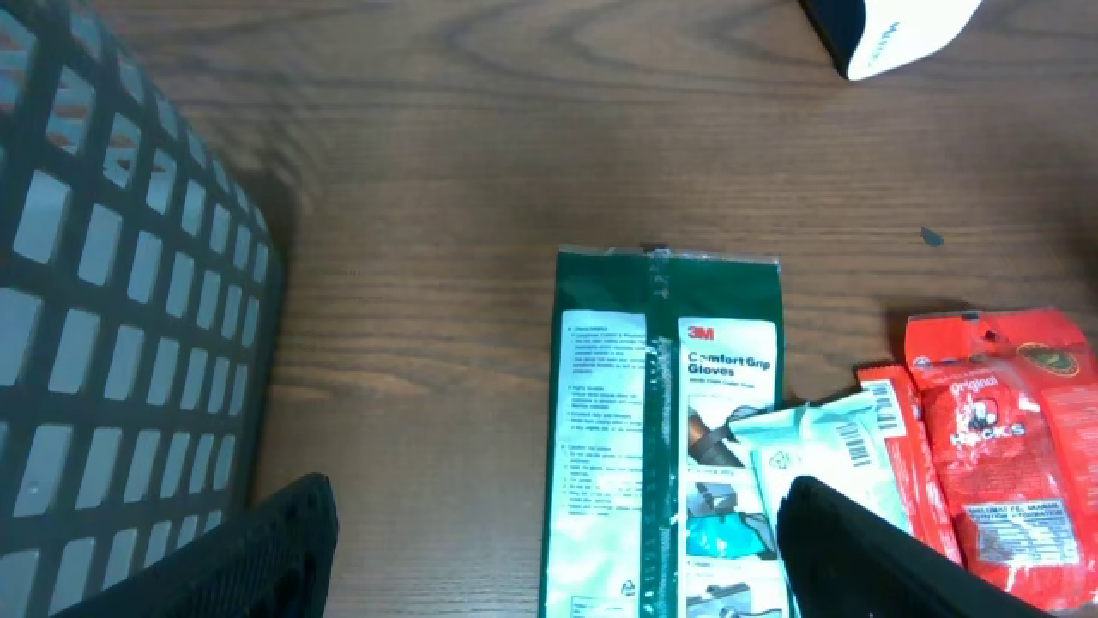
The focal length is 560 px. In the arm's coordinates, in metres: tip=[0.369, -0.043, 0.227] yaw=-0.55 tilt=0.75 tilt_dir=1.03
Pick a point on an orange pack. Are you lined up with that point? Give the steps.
Orange pack: at (1001, 366)
Going straight down, the gripper lands at: (551, 485)
Gap right in the picture ≈ 0.248 m
Gap up in the picture ≈ 0.065 m
Picture right, in the arm's axes = (cos(yaw), sin(yaw)) = (cos(-0.55), sin(-0.55)) = (0.853, -0.523)
Picture up, in the arm's axes = (-sin(yaw), cos(yaw)) = (0.523, 0.853)
Move = gap right · picture right + gap up · picture up = 0.248 · (0.853, -0.523) + 0.065 · (0.523, 0.853) = (0.246, -0.074) m
New position = tip + move = (0.369, -0.043) + (0.246, -0.074) = (0.615, -0.117) m
Length of the move = √(0.246² + (-0.074)²) = 0.257 m
Lined up (within 0.02 m)? 0.257 ≥ 0.02, so no
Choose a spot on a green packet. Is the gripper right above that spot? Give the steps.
Green packet: at (669, 342)
Going straight down, the gripper lands at: (551, 485)
Gap right in the picture ≈ 0.069 m
Gap up in the picture ≈ 0.082 m
Picture right, in the arm's axes = (cos(yaw), sin(yaw)) = (cos(-0.55), sin(-0.55)) = (0.853, -0.523)
Picture up, in the arm's axes = (-sin(yaw), cos(yaw)) = (0.523, 0.853)
Move = gap right · picture right + gap up · picture up = 0.069 · (0.853, -0.523) + 0.082 · (0.523, 0.853) = (0.102, 0.034) m
New position = tip + move = (0.369, -0.043) + (0.102, 0.034) = (0.471, -0.009) m
Length of the move = √(0.102² + 0.034²) = 0.108 m
Lined up (within 0.02 m)? 0.108 ≥ 0.02, so no
